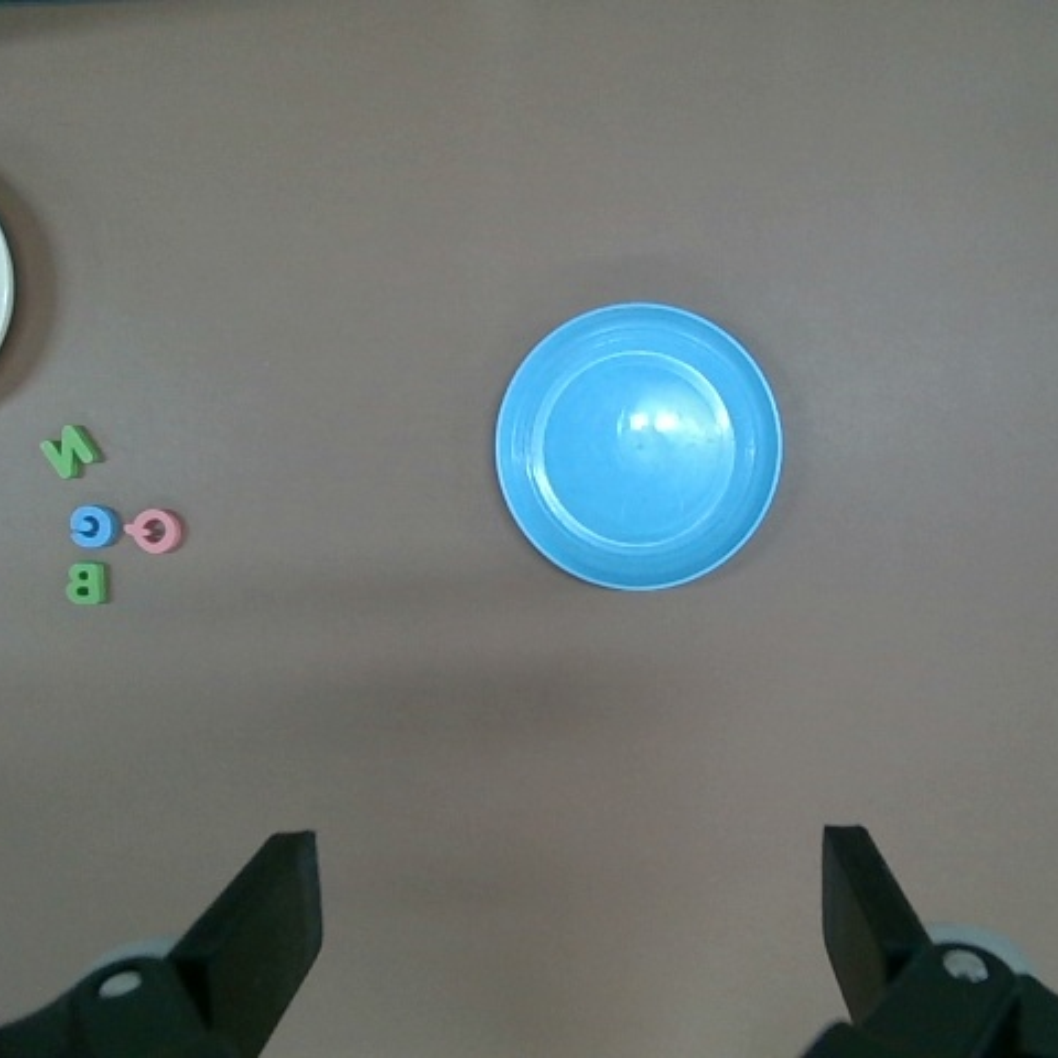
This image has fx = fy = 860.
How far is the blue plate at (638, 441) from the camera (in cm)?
60.0
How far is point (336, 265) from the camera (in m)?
0.614
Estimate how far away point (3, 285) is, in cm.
60.1
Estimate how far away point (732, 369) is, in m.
0.595
